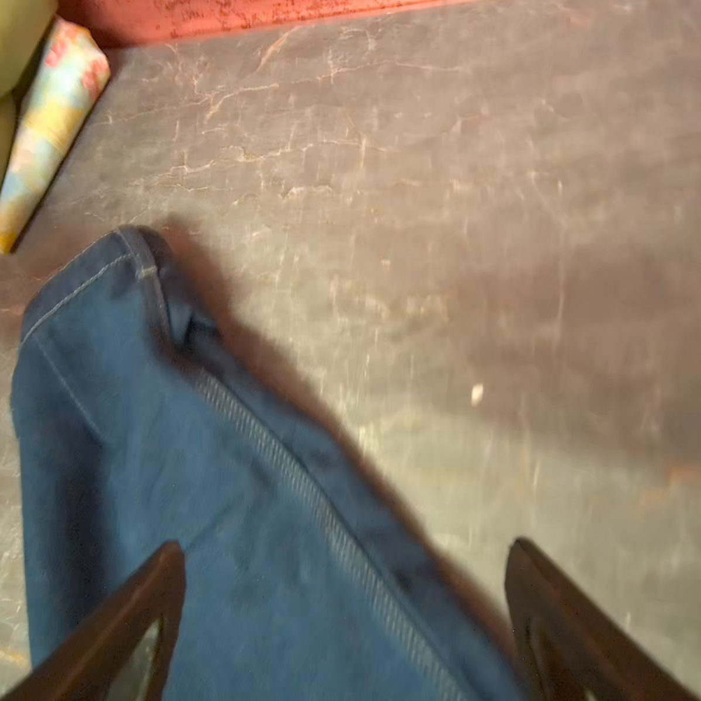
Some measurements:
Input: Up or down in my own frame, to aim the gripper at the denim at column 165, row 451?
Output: down
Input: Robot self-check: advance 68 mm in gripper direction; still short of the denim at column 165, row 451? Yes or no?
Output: yes
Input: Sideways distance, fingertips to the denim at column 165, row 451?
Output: left 11.0 cm
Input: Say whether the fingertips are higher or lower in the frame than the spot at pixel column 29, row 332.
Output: lower
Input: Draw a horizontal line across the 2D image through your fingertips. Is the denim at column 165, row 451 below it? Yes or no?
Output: no
